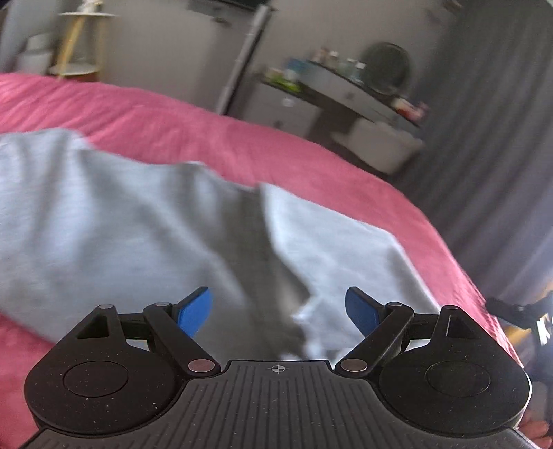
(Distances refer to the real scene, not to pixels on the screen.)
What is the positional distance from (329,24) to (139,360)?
2119mm

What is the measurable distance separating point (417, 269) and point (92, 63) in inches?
90.29

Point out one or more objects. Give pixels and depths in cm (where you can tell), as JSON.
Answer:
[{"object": "pink ribbed bedspread", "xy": [242, 152], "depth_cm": 50.4}, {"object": "round mirror", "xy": [387, 69]}]

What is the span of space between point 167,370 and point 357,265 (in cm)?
32.0

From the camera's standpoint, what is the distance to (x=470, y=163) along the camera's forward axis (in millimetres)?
1288

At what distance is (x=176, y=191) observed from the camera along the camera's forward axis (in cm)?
27.9

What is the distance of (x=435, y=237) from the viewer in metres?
0.700

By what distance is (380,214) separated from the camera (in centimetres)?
59.8

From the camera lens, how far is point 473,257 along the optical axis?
1160 mm

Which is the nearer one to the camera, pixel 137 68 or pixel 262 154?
pixel 262 154

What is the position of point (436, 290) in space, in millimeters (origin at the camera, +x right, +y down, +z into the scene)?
(319, 119, 459)

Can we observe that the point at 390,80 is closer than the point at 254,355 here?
No

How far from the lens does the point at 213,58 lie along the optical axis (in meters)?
1.566

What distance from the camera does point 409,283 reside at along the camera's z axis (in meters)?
0.369

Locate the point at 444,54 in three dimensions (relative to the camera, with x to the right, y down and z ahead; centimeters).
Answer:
(140.4, -152.0, 151.1)

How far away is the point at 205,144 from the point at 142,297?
0.354 metres

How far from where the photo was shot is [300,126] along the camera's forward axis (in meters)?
1.576

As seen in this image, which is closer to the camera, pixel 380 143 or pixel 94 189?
pixel 94 189
